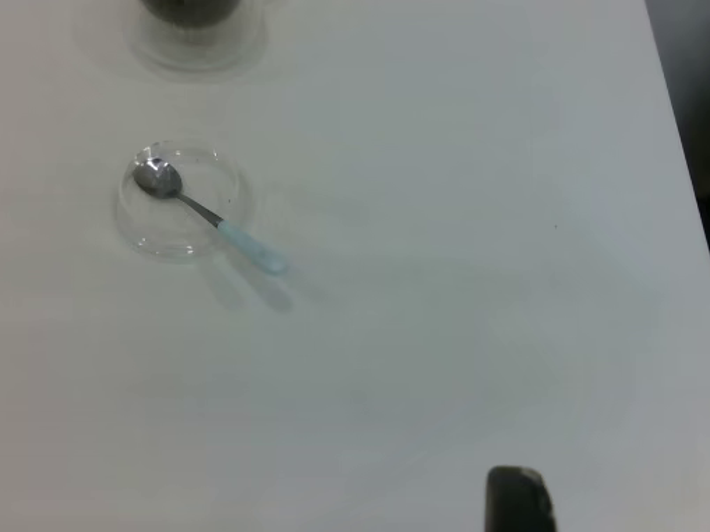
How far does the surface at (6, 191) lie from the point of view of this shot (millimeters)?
approx. 562 millimeters
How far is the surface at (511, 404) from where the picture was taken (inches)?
approx. 19.6 inches
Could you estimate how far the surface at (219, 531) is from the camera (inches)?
approx. 17.8 inches
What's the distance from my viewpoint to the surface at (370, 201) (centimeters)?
approx. 57.2 centimeters
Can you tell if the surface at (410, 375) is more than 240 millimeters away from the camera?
yep
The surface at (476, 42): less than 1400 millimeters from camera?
yep
